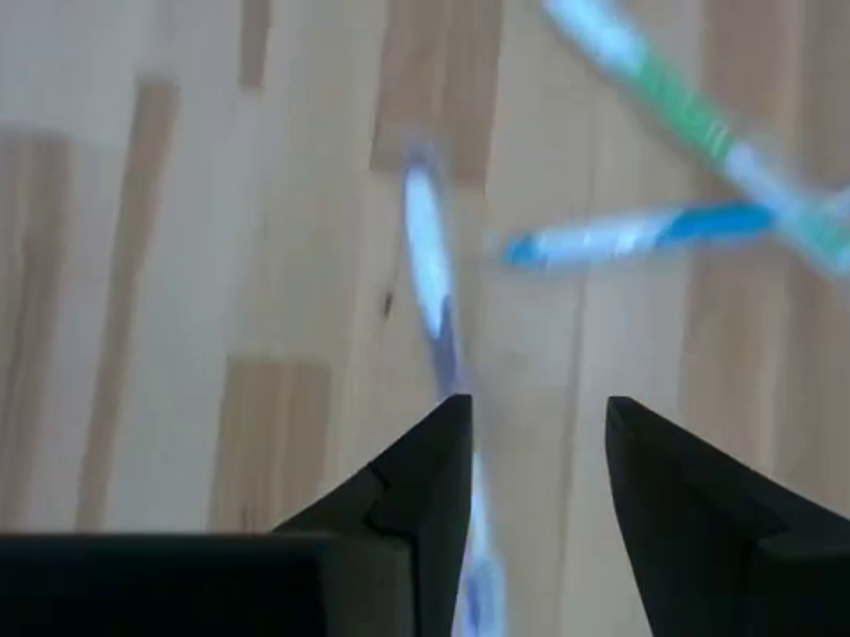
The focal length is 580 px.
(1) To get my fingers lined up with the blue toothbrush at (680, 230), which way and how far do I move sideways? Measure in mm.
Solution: 69mm right.
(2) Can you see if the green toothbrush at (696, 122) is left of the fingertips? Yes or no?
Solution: No.
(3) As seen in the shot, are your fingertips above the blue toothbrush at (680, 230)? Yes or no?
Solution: No.
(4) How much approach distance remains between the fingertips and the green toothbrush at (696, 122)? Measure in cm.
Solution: 16.2cm.
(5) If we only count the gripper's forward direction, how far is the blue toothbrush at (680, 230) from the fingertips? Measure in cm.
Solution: 13.7cm.
